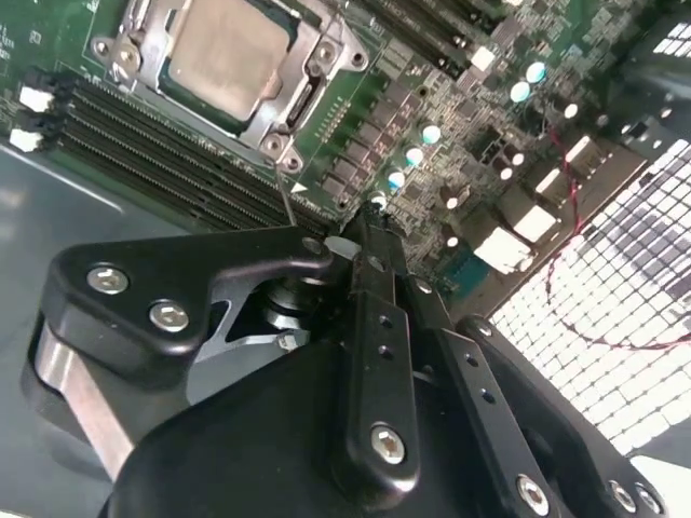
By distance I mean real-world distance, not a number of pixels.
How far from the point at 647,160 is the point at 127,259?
0.626 ft

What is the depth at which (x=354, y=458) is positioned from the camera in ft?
0.190

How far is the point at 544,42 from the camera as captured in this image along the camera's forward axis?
0.180 meters

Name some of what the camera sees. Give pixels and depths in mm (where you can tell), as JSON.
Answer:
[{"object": "thin wire rod", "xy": [286, 198]}, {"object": "cpu cover", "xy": [307, 103], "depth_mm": 191}]

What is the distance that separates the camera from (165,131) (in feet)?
0.652

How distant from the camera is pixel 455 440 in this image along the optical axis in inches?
3.01

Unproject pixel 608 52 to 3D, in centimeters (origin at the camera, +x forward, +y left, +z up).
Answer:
(18.2, -11.4, 8.8)

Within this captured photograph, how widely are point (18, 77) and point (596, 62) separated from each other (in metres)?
0.254

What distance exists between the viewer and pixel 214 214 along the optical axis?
0.221 metres

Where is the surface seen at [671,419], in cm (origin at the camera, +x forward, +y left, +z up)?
(12.1, -9.3, -4.6)

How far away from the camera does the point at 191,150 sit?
0.204m

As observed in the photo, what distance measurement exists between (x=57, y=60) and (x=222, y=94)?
7.4cm

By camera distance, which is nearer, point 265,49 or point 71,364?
point 71,364

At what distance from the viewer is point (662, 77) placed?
16.2 centimetres

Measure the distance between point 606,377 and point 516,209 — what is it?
84 mm

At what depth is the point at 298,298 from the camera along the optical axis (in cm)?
10.8

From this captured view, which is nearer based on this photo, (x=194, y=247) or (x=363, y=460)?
(x=363, y=460)

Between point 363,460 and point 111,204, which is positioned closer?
point 363,460
